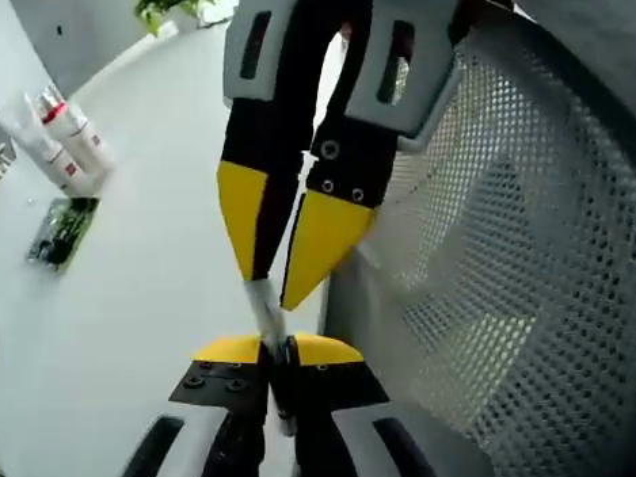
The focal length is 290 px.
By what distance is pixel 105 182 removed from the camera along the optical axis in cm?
31.4

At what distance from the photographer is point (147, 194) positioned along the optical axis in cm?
27.8

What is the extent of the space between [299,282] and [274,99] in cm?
5.9

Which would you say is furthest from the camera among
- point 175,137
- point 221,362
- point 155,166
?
point 175,137

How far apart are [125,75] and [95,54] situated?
233.6cm

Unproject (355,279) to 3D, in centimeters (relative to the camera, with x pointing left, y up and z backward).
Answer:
(-2.6, -2.8, -19.4)

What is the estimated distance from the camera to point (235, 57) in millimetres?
81

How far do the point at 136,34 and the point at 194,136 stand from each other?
2764 mm

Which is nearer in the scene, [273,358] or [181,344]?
[273,358]

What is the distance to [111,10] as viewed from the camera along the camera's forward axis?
1.485 meters

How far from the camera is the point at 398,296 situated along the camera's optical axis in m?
0.182

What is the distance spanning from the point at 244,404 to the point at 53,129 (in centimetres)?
40.5

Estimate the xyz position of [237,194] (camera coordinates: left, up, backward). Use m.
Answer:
(0.027, 0.015, -0.094)

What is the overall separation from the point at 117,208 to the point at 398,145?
0.326 meters

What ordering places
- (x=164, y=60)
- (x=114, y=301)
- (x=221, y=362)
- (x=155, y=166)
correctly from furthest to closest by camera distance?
(x=164, y=60) > (x=155, y=166) > (x=114, y=301) > (x=221, y=362)

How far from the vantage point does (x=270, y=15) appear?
74 mm

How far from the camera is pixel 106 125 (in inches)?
17.21

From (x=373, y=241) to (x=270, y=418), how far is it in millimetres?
139

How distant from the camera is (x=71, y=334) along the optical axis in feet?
0.632

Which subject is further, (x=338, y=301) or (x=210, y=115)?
(x=210, y=115)

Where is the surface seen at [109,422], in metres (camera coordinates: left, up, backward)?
(0.155, -0.154, -0.147)

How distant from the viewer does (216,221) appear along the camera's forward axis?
0.786 feet

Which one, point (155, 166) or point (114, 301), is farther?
point (155, 166)
